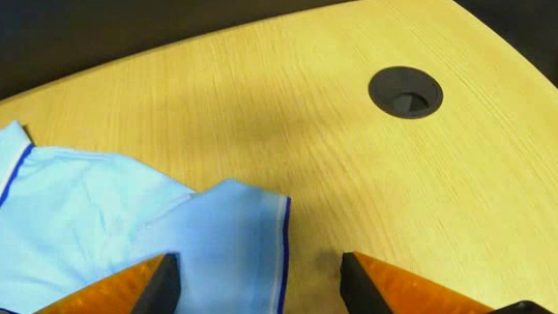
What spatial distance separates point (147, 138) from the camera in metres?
0.212

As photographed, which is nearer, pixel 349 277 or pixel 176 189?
pixel 349 277

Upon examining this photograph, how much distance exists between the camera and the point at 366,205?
6.90 inches

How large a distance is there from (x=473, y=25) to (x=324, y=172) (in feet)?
0.732

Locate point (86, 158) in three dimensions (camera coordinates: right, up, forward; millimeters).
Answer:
(-132, -5, 203)

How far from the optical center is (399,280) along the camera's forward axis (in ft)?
0.389

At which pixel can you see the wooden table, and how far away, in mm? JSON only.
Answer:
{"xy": [471, 217], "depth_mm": 163}

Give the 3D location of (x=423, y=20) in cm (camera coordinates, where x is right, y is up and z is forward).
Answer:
(13.5, 13.5, 25.8)

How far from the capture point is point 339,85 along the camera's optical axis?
8.82 inches

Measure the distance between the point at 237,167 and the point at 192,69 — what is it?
0.107m

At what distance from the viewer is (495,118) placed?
0.195 metres

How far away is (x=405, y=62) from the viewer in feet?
0.756

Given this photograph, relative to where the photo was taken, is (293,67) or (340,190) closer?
(340,190)

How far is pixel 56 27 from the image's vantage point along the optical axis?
200mm

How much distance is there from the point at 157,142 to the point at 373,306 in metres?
0.170

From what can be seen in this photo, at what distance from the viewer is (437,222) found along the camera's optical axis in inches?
6.47

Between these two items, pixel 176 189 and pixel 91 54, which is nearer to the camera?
pixel 176 189

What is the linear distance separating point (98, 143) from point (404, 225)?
0.679 ft
